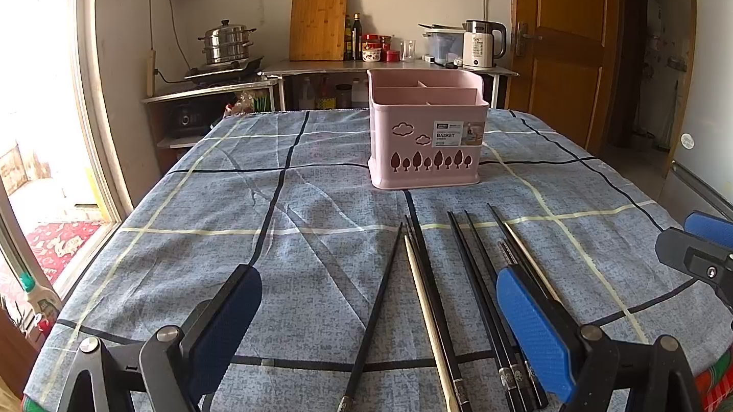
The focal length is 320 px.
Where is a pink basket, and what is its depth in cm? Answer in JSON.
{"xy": [428, 116], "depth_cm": 36.8}
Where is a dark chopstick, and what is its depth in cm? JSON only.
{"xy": [425, 268], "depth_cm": 27.3}
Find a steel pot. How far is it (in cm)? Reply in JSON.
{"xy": [226, 42], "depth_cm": 129.8}
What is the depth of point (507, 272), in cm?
9.8
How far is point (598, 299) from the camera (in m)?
0.218
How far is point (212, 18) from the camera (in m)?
1.492
